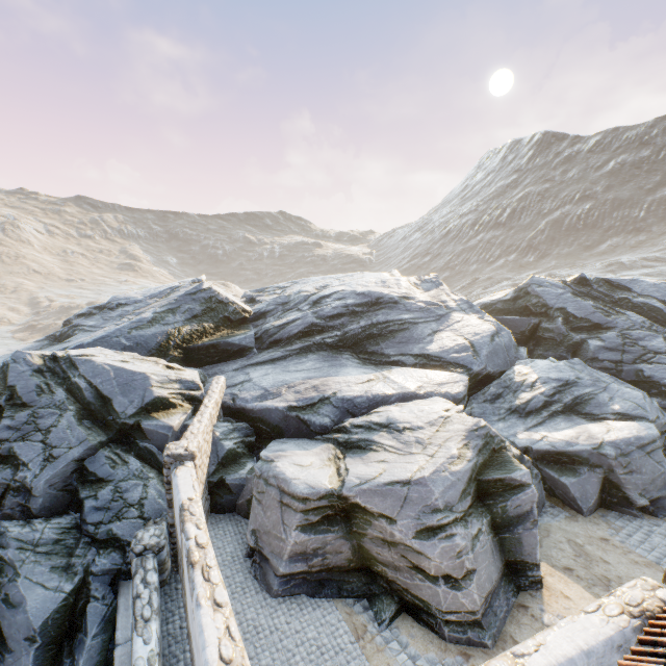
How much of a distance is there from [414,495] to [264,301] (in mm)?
16490

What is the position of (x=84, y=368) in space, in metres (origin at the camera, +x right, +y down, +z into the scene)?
(-8.00, 1.16, 10.73)

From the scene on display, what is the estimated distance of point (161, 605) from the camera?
7539mm

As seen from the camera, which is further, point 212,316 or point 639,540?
point 212,316

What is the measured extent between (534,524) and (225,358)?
537 inches

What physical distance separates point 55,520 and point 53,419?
2724 millimetres

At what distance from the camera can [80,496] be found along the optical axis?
28.7 feet

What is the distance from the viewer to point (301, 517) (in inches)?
310

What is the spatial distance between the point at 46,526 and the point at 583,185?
345 ft

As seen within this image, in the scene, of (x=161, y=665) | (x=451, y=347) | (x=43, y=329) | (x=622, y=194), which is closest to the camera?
(x=161, y=665)

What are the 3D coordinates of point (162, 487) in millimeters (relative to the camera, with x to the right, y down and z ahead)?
(-4910, 4459, 9609)

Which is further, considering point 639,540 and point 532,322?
point 532,322

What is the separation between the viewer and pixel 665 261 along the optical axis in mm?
50844

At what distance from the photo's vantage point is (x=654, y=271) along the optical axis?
45312mm

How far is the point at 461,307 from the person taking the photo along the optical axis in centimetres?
1892

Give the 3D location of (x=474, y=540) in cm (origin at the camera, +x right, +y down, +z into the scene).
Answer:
(302, 444, 713)

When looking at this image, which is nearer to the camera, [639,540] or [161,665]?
[161,665]

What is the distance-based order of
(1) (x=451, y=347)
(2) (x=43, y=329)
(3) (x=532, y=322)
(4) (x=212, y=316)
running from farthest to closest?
(2) (x=43, y=329) > (3) (x=532, y=322) > (4) (x=212, y=316) > (1) (x=451, y=347)

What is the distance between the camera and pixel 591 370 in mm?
14891

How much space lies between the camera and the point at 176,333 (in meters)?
15.5

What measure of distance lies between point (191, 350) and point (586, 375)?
18.0 metres

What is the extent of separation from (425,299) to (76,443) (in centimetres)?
1688

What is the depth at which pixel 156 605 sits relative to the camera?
261 inches
